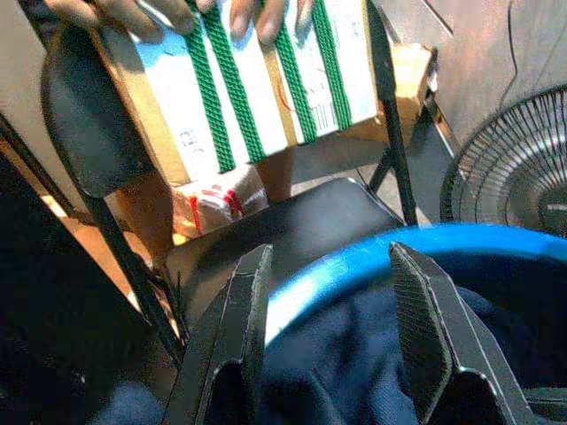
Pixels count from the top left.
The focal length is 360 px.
Can you tell me which is farther away, the surface at (x=510, y=259) or the surface at (x=143, y=275)?
a: the surface at (x=510, y=259) b: the surface at (x=143, y=275)
b
Compute the depth of the surface at (x=510, y=137) in camera coordinates.
a: 0.768 meters b: 1.268 meters c: 2.093 meters d: 0.465 meters
d
Depth to the surface at (x=199, y=218), please.
a: 1.560 meters b: 2.887 meters c: 0.843 meters d: 0.455 meters
c
